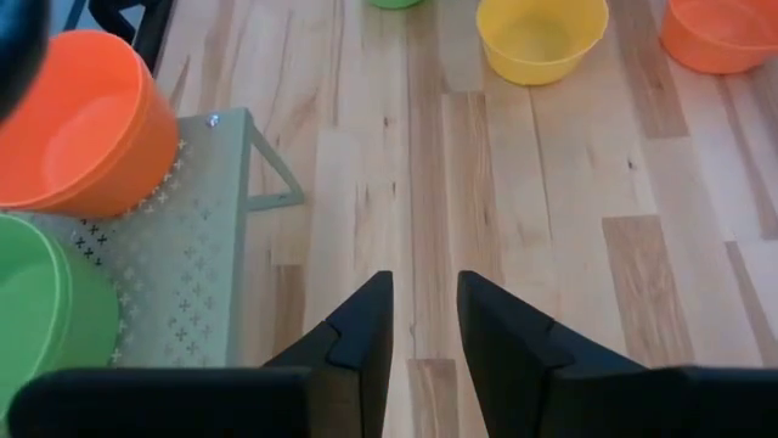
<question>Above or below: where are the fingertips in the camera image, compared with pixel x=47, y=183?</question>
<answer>In the camera image, the fingertips are below pixel x=47, y=183.</answer>
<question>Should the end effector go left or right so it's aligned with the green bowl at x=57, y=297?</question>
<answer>Left, judging by the image.</answer>
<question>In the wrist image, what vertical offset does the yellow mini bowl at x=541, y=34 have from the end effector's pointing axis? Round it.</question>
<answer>The yellow mini bowl at x=541, y=34 is 4 in up.</answer>
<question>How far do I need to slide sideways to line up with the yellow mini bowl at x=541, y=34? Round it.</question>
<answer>Approximately 6 in to the right.</answer>
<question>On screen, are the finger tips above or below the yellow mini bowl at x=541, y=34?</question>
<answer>The finger tips appear below the yellow mini bowl at x=541, y=34 in the photo.</answer>
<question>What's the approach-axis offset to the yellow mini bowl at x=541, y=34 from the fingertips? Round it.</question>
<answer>The yellow mini bowl at x=541, y=34 is 14 in ahead.</answer>
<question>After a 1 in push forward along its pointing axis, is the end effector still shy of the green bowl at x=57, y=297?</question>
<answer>yes</answer>
